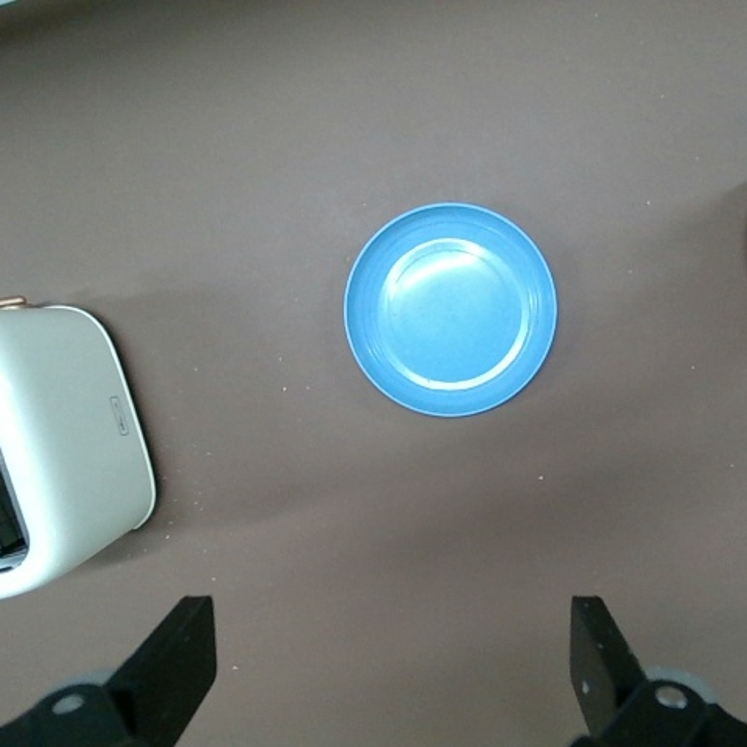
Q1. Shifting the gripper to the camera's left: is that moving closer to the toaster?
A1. Yes

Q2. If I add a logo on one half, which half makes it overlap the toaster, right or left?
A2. Left

